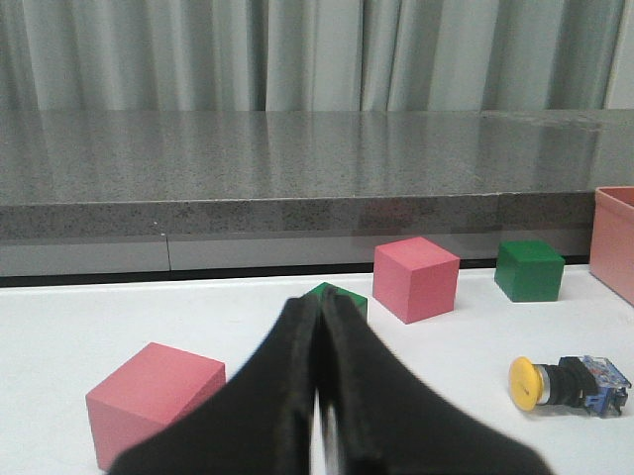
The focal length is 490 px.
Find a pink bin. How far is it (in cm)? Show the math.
Pixel: (612, 235)
Edge pixels: (611, 187), (611, 288)
Span in the image = 288 − 187 = 101 px
Physical span ≈ 10.8 cm
Distance = focal length × physical span / span in the image = 490 × 10.8 / 101 = 52.4 cm
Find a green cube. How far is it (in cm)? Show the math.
Pixel: (529, 269)
Edge pixels: (529, 240), (529, 301)
Span in the image = 301 − 240 = 61 px
Physical span ≈ 6.5 cm
Distance = focal length × physical span / span in the image = 490 × 6.5 / 61 = 52.2 cm
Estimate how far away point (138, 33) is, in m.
1.026
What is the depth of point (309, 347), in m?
0.089
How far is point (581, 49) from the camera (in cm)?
116.9
